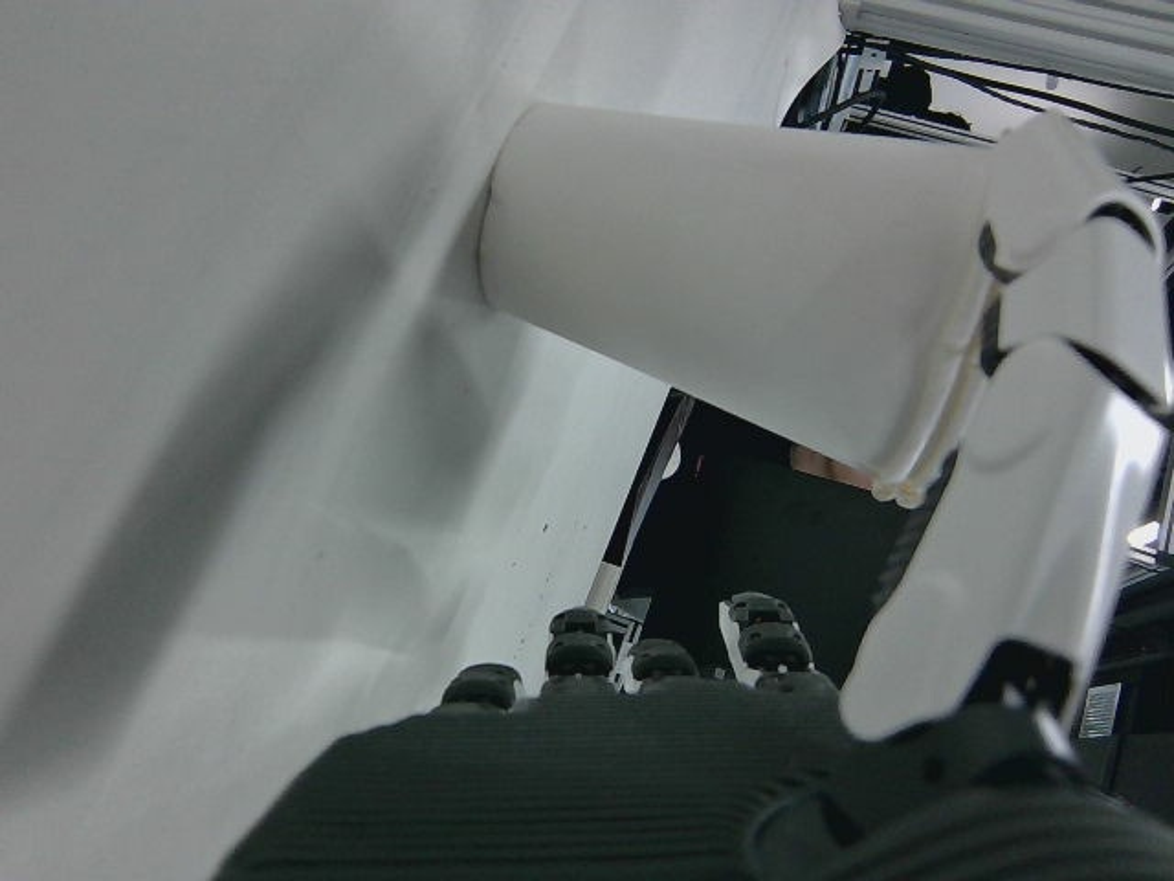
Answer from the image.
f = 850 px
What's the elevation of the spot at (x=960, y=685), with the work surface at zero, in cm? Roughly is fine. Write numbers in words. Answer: ten centimetres
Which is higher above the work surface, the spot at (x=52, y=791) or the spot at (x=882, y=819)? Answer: the spot at (x=882, y=819)
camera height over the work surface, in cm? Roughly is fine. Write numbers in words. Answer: eight centimetres
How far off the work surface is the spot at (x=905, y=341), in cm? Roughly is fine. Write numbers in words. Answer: ten centimetres
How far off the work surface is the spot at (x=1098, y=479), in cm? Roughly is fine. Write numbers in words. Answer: eleven centimetres
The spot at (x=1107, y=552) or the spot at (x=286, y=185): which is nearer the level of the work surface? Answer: the spot at (x=286, y=185)
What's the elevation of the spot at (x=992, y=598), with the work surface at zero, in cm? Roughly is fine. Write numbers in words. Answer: ten centimetres
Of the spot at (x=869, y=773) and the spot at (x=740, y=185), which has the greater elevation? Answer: the spot at (x=869, y=773)
